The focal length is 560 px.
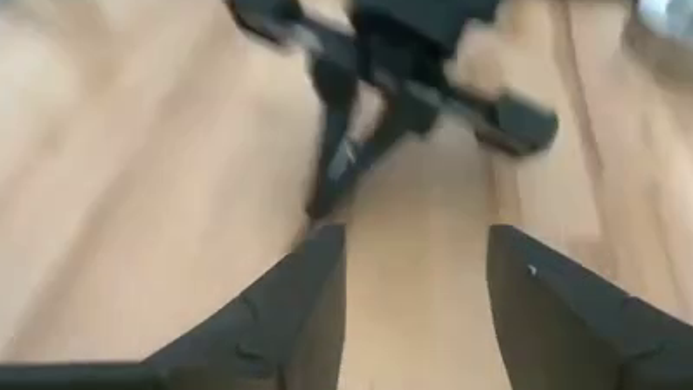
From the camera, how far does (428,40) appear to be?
249 mm

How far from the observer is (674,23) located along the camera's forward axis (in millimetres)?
389

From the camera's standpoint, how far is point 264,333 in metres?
0.065

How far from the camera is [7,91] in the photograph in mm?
382

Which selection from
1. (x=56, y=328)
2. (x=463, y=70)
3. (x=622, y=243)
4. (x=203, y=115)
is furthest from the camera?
(x=463, y=70)

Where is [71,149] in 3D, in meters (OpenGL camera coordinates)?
(-0.163, 0.027, -0.340)

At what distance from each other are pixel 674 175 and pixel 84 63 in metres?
0.402

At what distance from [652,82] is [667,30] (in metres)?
0.039

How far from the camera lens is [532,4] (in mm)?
477

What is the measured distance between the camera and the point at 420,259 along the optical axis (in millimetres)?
284

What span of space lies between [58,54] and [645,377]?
448mm

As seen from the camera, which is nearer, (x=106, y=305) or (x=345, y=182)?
(x=106, y=305)

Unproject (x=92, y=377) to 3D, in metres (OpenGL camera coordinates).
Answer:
(-0.016, -0.011, -0.036)

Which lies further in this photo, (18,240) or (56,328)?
(18,240)

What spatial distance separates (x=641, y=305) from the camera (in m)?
0.071

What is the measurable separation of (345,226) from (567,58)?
0.238 meters

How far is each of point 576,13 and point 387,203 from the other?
286mm

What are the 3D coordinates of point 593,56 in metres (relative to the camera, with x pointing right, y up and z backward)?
(0.190, 0.106, -0.417)

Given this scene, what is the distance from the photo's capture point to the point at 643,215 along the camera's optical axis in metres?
0.304

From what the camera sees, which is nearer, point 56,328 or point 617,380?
point 617,380

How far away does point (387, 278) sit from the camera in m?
0.276

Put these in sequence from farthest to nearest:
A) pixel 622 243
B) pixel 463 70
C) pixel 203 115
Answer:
pixel 463 70 → pixel 203 115 → pixel 622 243

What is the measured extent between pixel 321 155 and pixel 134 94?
0.163 m
